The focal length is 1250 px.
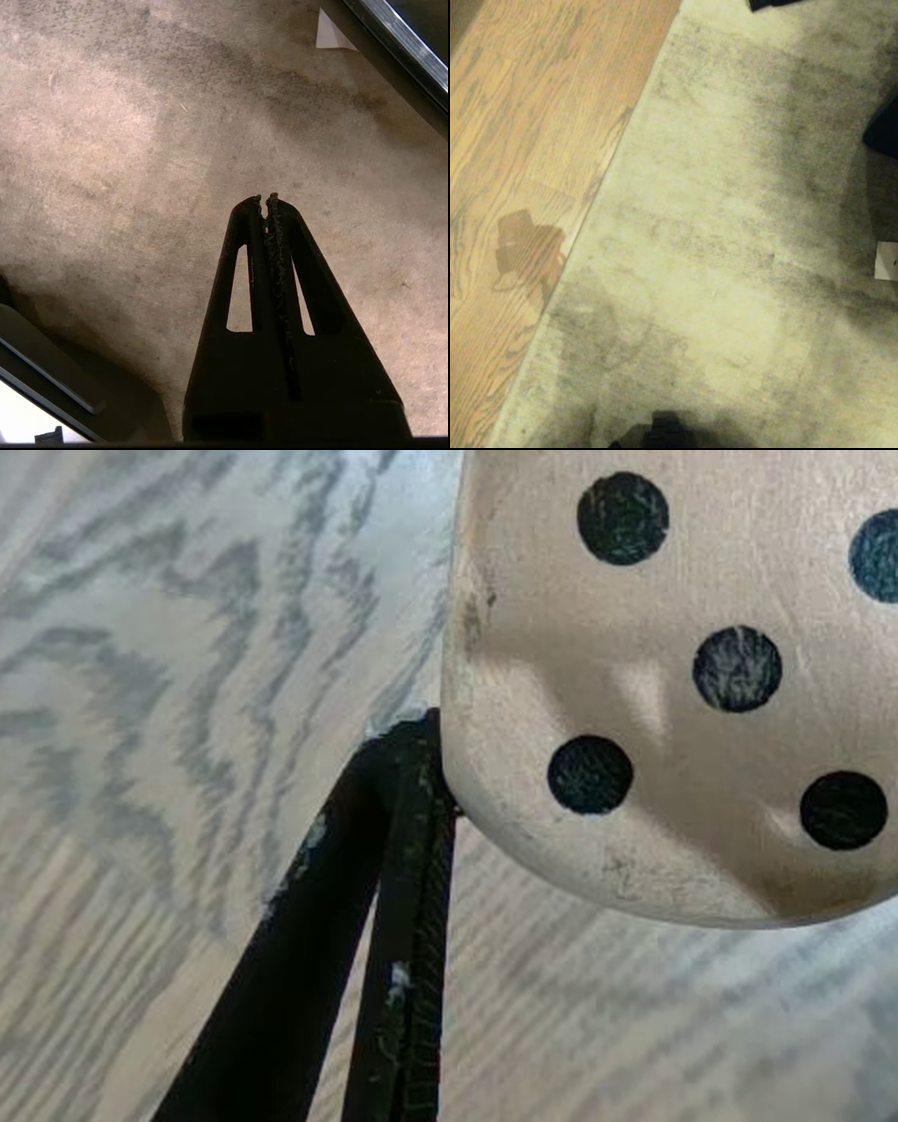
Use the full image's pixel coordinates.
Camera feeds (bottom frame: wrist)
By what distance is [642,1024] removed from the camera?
1.213 feet

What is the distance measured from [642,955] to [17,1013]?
0.606ft

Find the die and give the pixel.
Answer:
(740, 620)

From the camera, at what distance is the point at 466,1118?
38.4 centimetres

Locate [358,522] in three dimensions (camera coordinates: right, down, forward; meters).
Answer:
(-0.023, -0.069, 0.335)

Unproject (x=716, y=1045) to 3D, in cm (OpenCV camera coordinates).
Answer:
(8.1, 7.8, 36.9)

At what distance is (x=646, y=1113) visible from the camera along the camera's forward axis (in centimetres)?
37.8

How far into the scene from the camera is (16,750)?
362mm

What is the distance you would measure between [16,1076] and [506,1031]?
148 millimetres

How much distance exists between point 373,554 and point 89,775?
0.102m

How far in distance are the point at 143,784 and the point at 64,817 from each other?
0.081ft

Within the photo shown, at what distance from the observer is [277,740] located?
0.354 metres

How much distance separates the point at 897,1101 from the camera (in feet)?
1.206

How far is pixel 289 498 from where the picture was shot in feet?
1.099

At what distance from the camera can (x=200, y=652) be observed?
1.145ft
